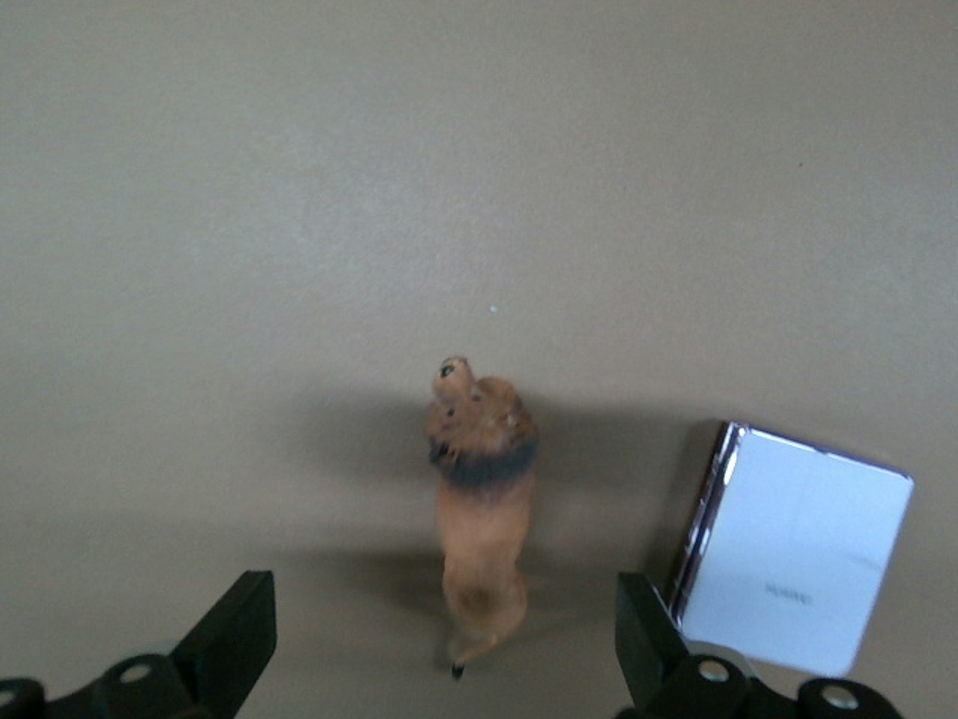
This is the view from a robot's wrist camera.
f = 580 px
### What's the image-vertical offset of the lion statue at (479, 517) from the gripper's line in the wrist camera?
up by 1.8 centimetres

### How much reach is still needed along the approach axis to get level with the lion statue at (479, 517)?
0.6 centimetres

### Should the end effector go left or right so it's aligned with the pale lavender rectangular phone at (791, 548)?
right

